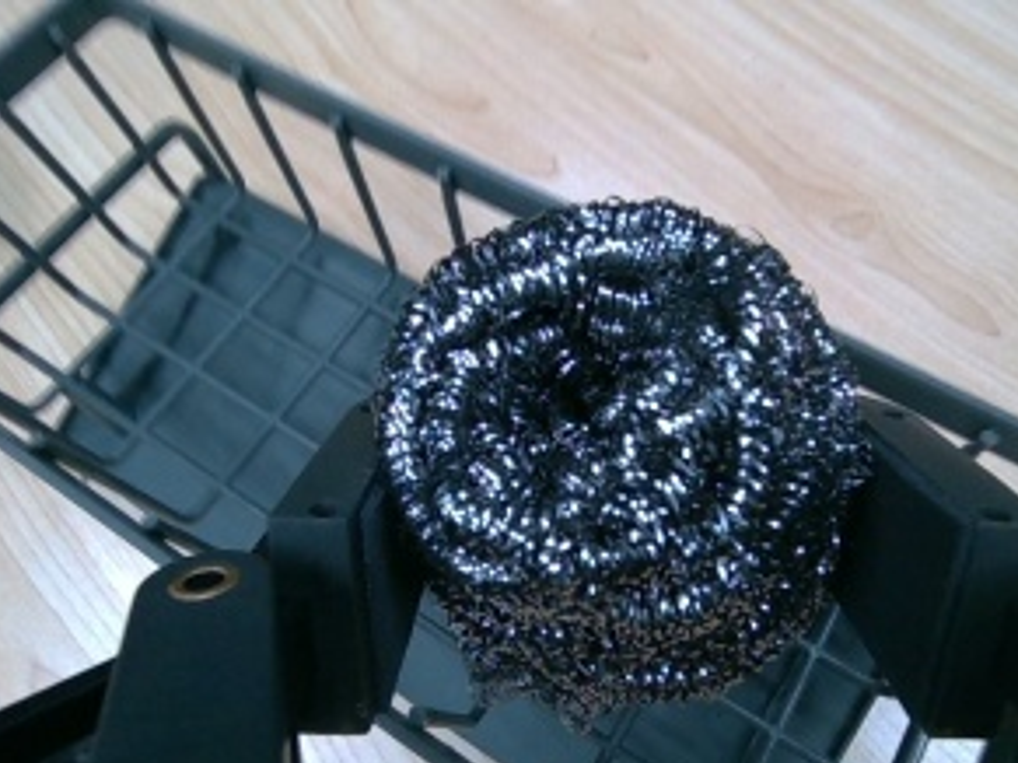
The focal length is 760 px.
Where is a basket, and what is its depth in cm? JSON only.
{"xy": [145, 327], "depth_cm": 21.4}
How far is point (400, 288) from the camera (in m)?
0.212
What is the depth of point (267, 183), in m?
0.271
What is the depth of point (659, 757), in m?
0.175
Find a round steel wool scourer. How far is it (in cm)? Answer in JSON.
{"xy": [627, 460], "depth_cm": 7.2}
